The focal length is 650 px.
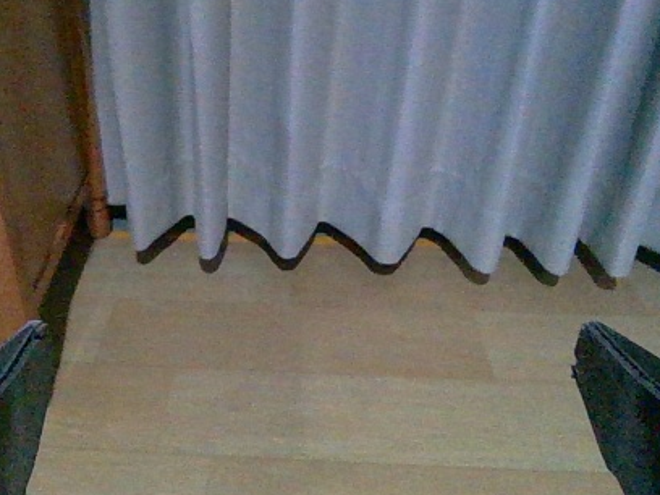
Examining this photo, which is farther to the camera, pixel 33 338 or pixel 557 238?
pixel 557 238

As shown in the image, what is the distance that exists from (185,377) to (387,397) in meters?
0.249

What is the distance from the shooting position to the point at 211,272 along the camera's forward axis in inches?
38.56

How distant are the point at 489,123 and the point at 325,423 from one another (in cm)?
44.4

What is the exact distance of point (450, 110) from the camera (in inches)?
34.56

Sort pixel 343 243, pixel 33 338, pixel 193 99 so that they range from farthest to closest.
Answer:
pixel 343 243 → pixel 193 99 → pixel 33 338

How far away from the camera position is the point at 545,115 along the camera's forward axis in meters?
0.879

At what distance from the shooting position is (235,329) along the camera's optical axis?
88.0cm

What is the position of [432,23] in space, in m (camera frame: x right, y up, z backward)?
(0.124, 0.272, -0.781)

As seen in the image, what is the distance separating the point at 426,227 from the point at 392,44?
1.189ft

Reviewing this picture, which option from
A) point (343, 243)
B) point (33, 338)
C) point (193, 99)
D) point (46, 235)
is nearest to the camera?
point (33, 338)

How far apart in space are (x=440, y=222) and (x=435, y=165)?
0.320ft

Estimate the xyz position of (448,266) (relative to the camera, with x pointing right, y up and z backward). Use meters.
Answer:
(0.183, -0.027, -1.036)

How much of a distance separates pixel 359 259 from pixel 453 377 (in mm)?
263

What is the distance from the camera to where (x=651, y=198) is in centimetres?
90.5

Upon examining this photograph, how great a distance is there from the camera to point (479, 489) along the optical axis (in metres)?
0.716

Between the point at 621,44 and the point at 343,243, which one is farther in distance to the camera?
the point at 343,243

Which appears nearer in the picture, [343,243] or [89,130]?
[89,130]

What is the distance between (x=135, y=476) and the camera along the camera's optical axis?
2.239 feet

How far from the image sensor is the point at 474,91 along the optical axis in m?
0.858

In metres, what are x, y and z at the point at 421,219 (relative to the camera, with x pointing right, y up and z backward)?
(0.134, 0.044, -0.985)

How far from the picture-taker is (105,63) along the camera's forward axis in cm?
82.3

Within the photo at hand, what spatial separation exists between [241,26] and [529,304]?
0.566 metres
